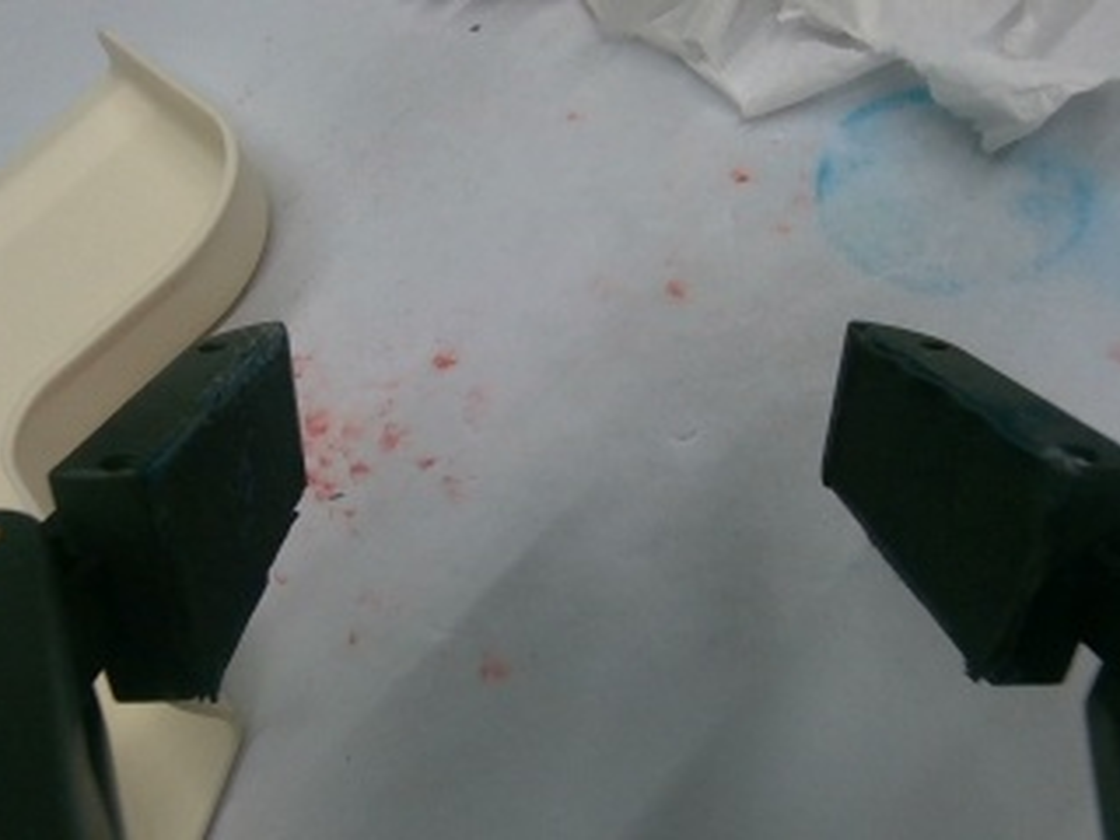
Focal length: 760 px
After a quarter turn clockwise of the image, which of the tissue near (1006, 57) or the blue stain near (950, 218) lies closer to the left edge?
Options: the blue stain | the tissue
the blue stain
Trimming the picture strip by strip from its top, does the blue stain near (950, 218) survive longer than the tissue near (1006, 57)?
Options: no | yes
yes
